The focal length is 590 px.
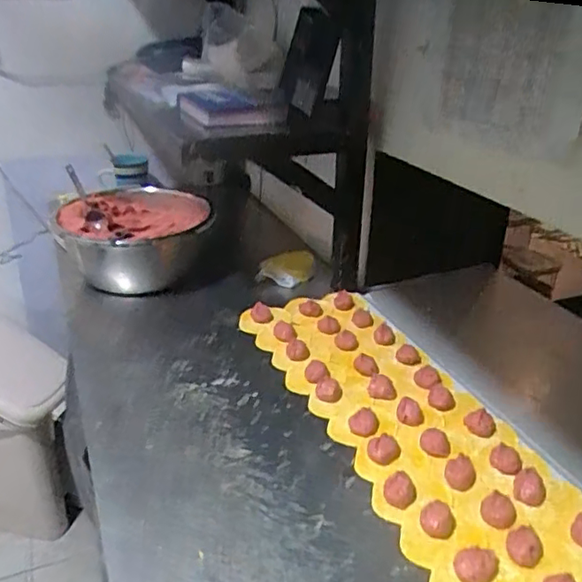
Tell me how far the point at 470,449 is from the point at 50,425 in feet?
3.457

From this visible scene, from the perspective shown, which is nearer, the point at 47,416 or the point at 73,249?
the point at 73,249

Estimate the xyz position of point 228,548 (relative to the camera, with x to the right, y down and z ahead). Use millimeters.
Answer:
(-61, 253, 581)

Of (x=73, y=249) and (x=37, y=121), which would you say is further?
(x=37, y=121)

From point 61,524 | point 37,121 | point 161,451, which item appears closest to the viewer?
point 161,451

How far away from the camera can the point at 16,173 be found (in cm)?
142.7

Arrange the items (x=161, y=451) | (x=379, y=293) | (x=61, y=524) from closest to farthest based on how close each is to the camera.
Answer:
(x=161, y=451) < (x=379, y=293) < (x=61, y=524)

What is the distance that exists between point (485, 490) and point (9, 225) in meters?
1.256

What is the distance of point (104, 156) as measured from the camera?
139.4 centimetres

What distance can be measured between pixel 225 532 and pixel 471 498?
0.871 ft

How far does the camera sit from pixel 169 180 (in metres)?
1.407

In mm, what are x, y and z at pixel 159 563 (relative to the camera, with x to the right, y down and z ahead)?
(-126, 261, 565)

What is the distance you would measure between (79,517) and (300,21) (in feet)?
4.190

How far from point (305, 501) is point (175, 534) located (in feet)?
0.454

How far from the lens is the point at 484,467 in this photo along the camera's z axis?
2.206 feet

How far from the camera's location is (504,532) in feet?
1.945

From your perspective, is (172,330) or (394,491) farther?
(172,330)

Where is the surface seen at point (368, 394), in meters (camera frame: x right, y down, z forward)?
(0.104, 0.140, 0.795)

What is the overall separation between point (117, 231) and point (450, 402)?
0.646m

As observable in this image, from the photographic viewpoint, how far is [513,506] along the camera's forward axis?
0.627m

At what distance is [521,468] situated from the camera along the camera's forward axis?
0.676 m

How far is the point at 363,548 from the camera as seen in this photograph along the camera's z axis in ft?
1.913

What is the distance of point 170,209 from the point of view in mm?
1130
